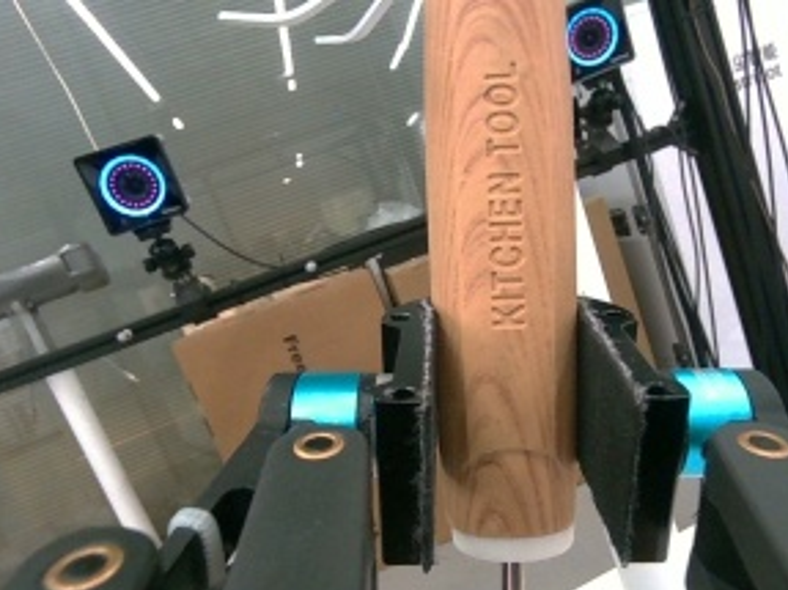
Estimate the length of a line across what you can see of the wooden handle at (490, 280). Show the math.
Real size ~ 2.2 cm
Edge pixels: (433, 282), (573, 279)
Apparent size = sqrt((573 - 433)**2 + (282 - 279)**2) = 140 px
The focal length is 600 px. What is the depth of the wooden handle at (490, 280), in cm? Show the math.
Depth = focal length * real size / apparent size = 600 * 2.2 / 140 = 9.4 cm
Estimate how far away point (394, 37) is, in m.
2.484
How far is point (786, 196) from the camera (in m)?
2.158
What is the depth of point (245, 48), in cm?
238.1
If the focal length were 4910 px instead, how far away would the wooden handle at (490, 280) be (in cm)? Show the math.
Depth = focal length * real size / apparent size = 4910 * 2.2 / 140 = 77.2 cm
